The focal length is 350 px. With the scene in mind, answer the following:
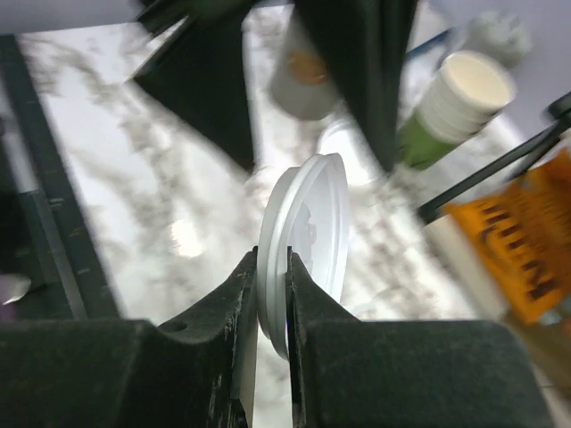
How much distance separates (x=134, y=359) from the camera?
3.5 centimetres

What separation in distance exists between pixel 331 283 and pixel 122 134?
14.48 inches

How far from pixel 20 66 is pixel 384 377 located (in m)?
0.578

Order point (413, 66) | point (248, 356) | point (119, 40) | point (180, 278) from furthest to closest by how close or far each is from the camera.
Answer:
point (413, 66), point (119, 40), point (180, 278), point (248, 356)

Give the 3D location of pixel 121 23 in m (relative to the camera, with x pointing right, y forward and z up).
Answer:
(-0.253, 0.527, 0.293)

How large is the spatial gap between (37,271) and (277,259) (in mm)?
329

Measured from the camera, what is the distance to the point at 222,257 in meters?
0.396

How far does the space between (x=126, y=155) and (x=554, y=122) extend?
0.453 metres

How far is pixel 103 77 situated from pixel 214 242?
0.279 m

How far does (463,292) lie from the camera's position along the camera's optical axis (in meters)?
0.456

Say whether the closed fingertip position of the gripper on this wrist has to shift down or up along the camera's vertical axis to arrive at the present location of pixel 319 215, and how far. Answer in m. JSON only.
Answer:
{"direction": "up", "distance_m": 0.020}

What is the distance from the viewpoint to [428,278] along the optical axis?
45.1 cm

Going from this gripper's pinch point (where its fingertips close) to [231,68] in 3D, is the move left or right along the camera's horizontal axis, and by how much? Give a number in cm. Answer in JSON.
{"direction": "left", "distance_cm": 2.5}

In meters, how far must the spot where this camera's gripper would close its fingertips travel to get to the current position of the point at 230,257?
0.258

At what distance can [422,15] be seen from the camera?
67.1 centimetres

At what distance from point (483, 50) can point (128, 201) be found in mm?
577

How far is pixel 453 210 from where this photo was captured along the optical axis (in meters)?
0.461

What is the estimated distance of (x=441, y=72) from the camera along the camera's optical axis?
40.3cm

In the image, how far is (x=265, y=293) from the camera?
121 millimetres

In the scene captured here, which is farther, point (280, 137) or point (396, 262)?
point (280, 137)

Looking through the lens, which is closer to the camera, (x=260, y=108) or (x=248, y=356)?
(x=248, y=356)

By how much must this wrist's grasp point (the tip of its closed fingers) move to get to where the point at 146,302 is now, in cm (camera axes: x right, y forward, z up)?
(-13.8, 20.7, -6.9)

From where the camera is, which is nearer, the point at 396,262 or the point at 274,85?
the point at 396,262

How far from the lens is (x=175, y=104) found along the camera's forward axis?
17.3 centimetres

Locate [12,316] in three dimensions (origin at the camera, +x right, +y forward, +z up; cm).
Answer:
(-25.5, 32.0, -9.3)

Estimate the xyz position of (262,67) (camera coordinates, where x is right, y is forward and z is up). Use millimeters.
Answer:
(-39, 547, 233)

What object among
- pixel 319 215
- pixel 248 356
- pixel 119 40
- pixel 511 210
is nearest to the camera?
pixel 248 356
